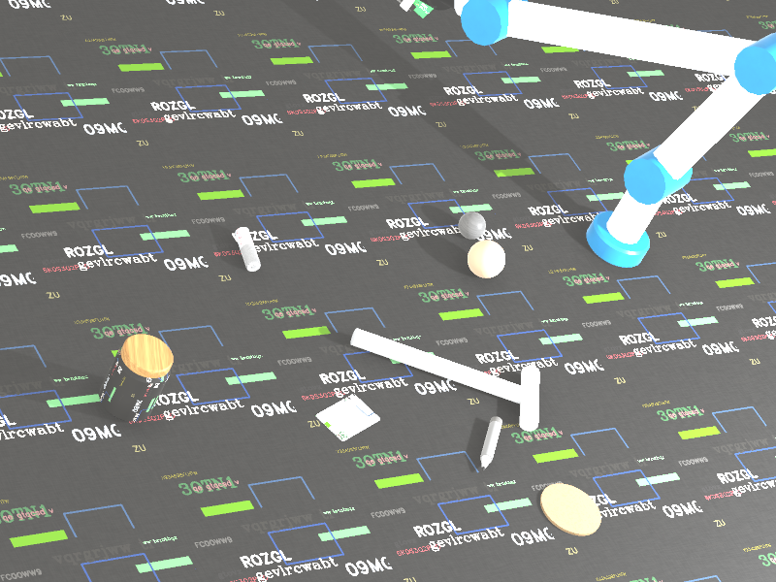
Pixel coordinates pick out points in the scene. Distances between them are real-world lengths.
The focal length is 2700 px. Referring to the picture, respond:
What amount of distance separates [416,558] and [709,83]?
4.695 ft

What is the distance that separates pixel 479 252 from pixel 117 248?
56.5cm

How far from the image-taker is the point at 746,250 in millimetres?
4348

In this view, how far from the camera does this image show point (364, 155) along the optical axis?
4127 mm

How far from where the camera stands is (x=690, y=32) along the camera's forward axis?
395.8 cm

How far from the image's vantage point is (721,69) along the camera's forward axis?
12.922 ft

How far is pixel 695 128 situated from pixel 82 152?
90.8 centimetres

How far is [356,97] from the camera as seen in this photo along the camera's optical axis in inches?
166.46

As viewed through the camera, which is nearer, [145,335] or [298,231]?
[145,335]

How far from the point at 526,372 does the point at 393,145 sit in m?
0.497

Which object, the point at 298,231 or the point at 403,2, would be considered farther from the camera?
the point at 403,2

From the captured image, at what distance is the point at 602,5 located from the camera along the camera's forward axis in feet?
15.473

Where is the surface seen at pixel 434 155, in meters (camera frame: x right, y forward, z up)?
(0.072, 4.198, 0.211)

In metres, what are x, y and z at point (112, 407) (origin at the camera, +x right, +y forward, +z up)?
(-0.357, 3.493, -0.151)

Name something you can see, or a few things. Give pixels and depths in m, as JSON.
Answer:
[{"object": "jar", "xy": [136, 377], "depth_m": 3.454}, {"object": "card", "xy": [347, 417], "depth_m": 3.682}]

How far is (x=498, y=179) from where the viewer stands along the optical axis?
4219 millimetres

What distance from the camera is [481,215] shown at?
406.7cm

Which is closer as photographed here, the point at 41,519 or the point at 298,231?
the point at 41,519
